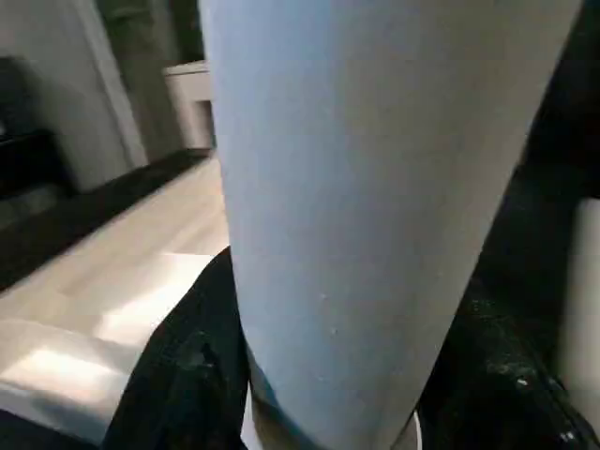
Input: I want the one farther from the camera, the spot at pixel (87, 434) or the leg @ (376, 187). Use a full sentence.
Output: Of the two, the spot at pixel (87, 434) and the leg @ (376, 187), the farther is the spot at pixel (87, 434).
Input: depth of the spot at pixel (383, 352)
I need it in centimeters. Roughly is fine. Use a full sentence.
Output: The spot at pixel (383, 352) is at a depth of 6 cm.
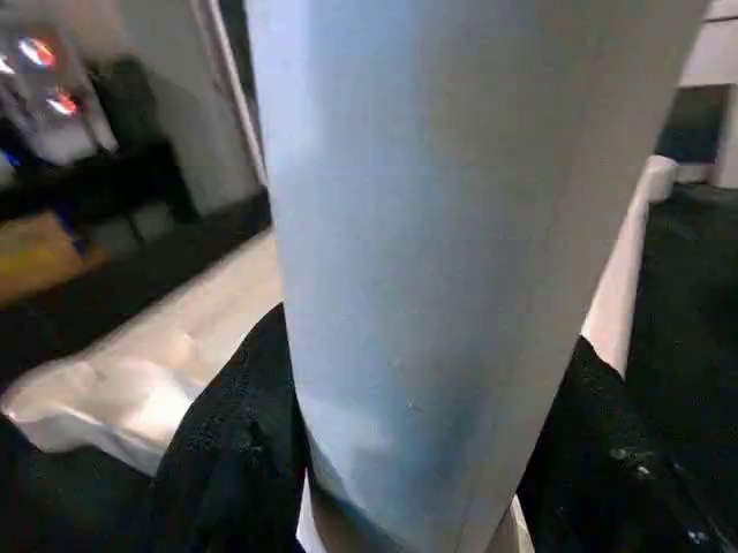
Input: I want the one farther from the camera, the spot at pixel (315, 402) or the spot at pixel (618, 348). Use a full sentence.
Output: Of the two, the spot at pixel (315, 402) and the spot at pixel (618, 348), the farther is the spot at pixel (618, 348).
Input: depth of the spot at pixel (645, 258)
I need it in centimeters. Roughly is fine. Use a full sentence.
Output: The spot at pixel (645, 258) is at a depth of 39 cm.
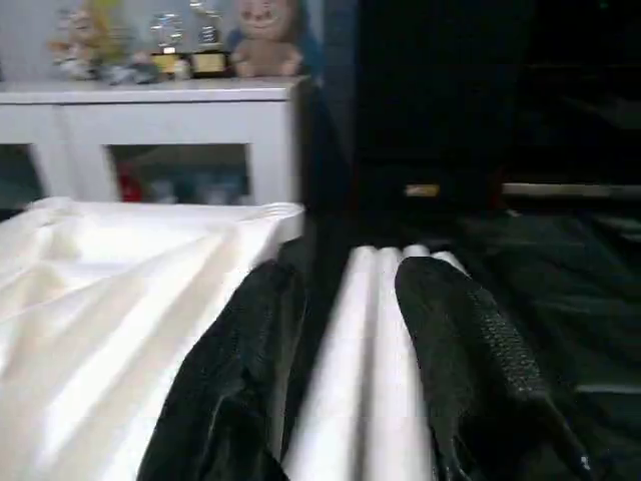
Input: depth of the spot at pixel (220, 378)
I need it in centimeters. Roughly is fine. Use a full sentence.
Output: The spot at pixel (220, 378) is at a depth of 6 cm.
